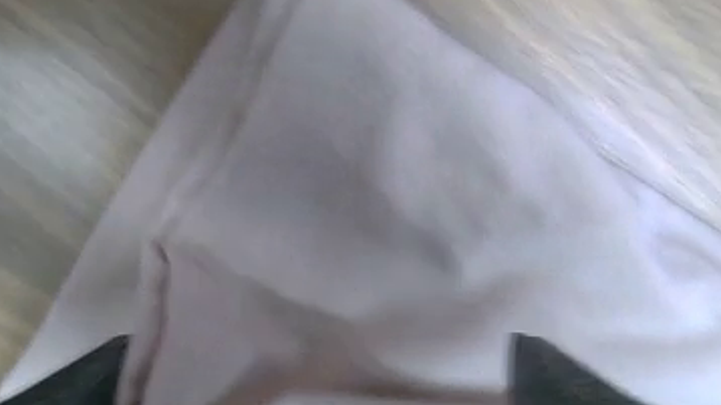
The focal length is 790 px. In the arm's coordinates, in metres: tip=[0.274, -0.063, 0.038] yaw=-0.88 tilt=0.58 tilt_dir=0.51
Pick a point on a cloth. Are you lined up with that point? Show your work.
Cloth: pixel (351, 206)
Spot straight below the gripper: (319, 302)
Gap right in the image ≈ 0.008 m
Gap up in the image ≈ 0.022 m
Image right, in the arm's axes = (cos(yaw), sin(yaw)) = (cos(-0.88), sin(-0.88)) = (0.637, -0.771)
Image up, in the arm's axes = (-sin(yaw), cos(yaw)) = (0.771, 0.637)
Move = gap right × image right + gap up × image up = 0.008 × (0.637, -0.771) + 0.022 × (0.771, 0.637) = (0.022, 0.008) m
Target = tip + move = (0.274, -0.063) + (0.022, 0.008) = (0.296, -0.055) m
Distance to move = √(0.022² + 0.008²) = 0.023 m
Lined up (within 0.02 m)? 0.023 ≥ 0.02, so no
